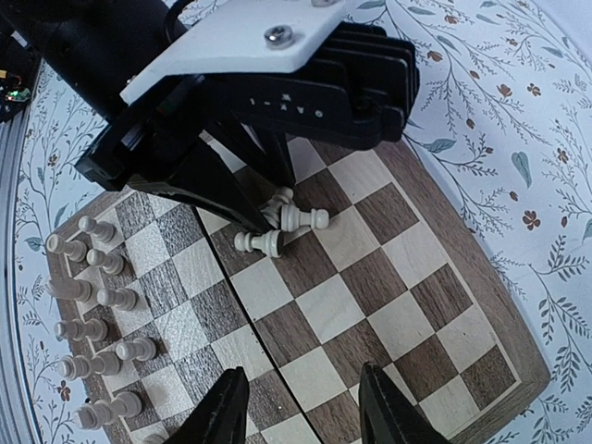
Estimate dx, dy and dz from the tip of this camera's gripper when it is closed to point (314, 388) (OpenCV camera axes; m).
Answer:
(0.009, 0.043, 0.067)

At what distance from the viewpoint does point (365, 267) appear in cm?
17.9

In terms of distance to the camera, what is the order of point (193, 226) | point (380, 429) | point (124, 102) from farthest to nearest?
point (193, 226) → point (124, 102) → point (380, 429)

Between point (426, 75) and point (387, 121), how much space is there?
22.6 cm

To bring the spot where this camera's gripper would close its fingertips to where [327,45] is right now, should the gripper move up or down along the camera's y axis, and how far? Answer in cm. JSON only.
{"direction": "up", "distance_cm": 9.4}

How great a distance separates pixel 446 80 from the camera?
0.795 feet

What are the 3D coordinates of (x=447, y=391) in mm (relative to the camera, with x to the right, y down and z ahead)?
(87, 100, 150)

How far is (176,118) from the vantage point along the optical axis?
111 mm

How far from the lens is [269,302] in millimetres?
179

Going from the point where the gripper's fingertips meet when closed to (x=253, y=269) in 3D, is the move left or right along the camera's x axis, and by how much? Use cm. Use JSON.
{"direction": "left", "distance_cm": 2.7}

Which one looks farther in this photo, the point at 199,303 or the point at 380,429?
the point at 199,303

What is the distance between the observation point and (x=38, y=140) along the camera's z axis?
28.7cm

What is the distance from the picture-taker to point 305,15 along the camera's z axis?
0.237 feet

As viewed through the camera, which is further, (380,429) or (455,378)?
(455,378)

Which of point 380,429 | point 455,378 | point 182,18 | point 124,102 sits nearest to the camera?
point 380,429

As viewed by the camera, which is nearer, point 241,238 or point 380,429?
point 380,429

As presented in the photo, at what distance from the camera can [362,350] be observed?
165 mm

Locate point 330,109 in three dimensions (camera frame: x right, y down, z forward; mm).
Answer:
(8, -26, 72)

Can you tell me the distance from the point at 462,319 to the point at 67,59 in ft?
0.78

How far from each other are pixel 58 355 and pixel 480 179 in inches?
15.06

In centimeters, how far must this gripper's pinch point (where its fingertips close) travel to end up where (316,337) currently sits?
7.8

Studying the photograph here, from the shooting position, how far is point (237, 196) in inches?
5.76

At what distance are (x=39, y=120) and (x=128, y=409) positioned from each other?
1.201ft

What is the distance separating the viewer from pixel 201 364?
0.17 metres

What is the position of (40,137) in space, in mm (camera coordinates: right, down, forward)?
(-315, -101, 288)

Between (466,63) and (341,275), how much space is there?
0.24 m

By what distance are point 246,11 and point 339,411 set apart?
191 mm
